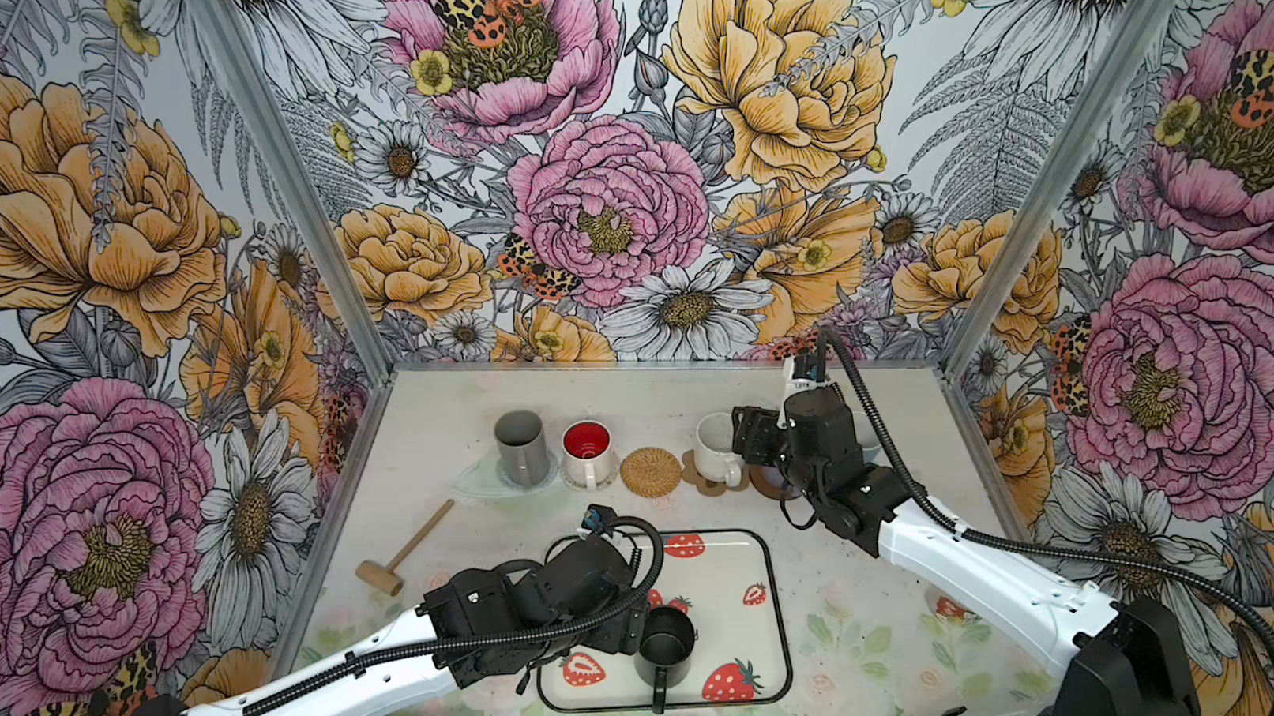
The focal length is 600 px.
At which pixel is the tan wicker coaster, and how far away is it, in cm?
(652, 473), 107.1 cm
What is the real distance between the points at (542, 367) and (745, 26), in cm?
72.0
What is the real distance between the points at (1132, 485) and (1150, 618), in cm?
50.0
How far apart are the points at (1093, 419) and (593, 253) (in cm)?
84.5
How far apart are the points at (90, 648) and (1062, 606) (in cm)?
90.3
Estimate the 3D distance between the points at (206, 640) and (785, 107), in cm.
109.0
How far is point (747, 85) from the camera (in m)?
0.881
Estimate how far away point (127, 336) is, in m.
0.659
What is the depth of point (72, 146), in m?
0.597
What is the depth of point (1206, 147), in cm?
72.6
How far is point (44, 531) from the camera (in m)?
0.567
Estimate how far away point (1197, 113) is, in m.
0.736
